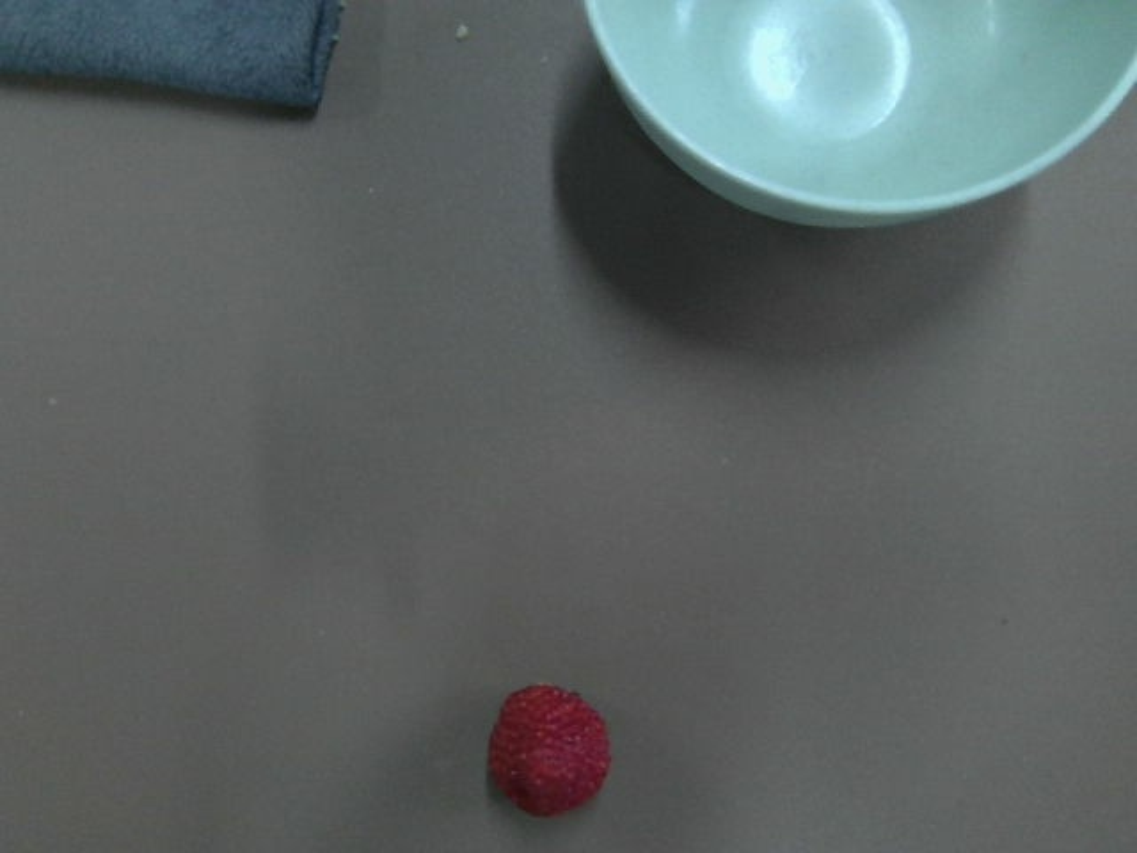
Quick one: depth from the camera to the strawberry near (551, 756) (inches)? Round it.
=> 8 inches
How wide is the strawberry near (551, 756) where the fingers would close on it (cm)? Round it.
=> 3 centimeters
